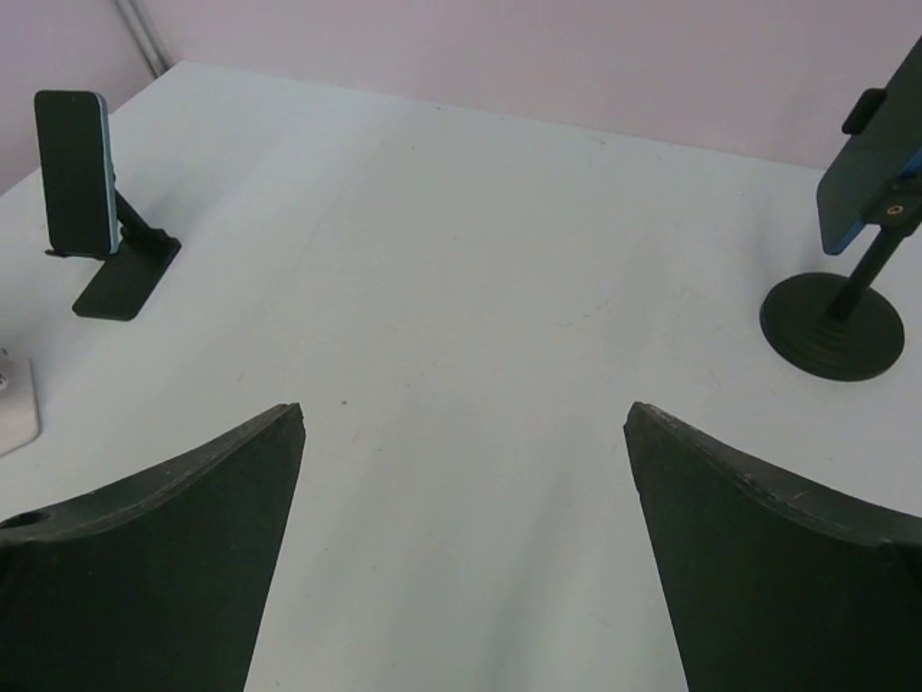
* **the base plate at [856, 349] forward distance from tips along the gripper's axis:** 207 millimetres
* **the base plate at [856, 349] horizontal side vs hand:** Right
